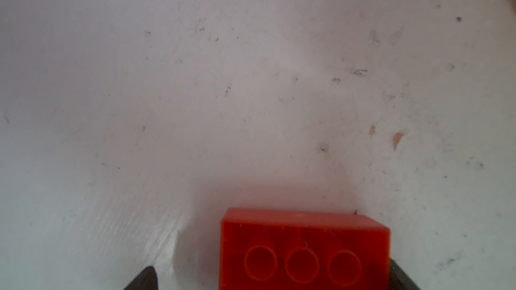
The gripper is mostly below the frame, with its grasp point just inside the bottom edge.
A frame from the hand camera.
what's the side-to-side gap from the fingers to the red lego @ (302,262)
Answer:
Right 2.2 cm.
